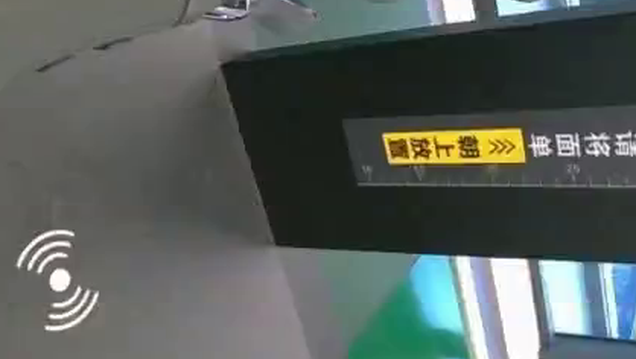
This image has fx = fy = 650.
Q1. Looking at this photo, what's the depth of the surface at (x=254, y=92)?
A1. around 47.9 centimetres

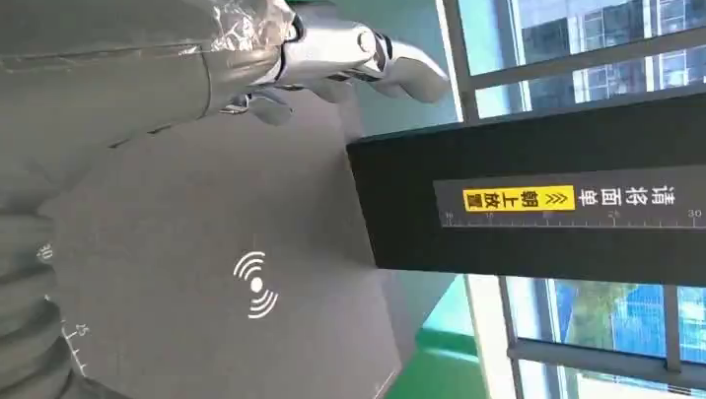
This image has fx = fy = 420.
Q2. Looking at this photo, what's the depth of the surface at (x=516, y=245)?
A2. around 39.6 centimetres

